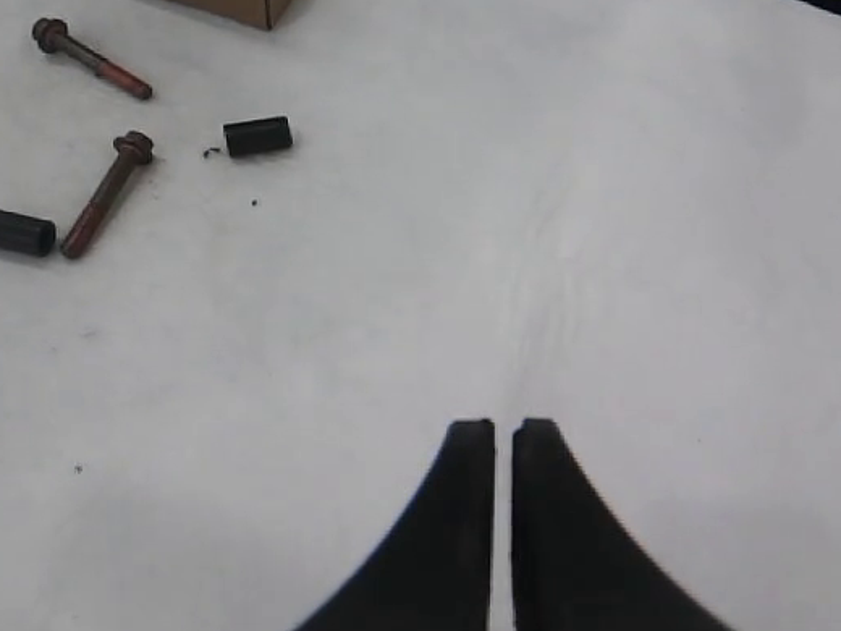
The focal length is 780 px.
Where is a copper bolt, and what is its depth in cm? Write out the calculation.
Pixel: (50, 36)
Edge pixels: (35, 22), (136, 98)
Size in pixels = sqrt((136 - 35)^2 + (98 - 22)^2) = 126 px
Physical size: about 7.0 cm
Depth = focal length * physical size / size in pixels = 780 * 7.0 / 126 = 43.3 cm
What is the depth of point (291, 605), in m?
0.328
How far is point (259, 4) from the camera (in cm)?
48.7
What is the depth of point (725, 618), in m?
0.064
